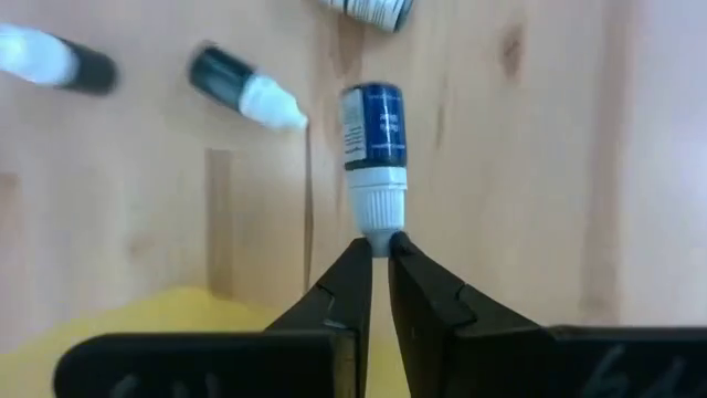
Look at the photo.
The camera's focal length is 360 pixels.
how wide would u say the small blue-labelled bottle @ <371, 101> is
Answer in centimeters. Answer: 1.8 cm
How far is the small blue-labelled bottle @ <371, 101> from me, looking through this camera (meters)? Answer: 0.110 m
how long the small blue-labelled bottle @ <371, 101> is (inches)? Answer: 2.1 in
